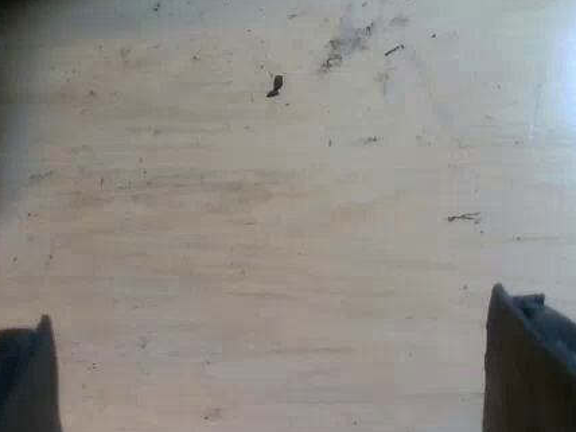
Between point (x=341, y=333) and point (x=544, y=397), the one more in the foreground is point (x=544, y=397).
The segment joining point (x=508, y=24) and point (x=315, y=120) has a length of 9.8 centimetres.
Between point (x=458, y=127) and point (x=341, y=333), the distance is 10.5 centimetres.
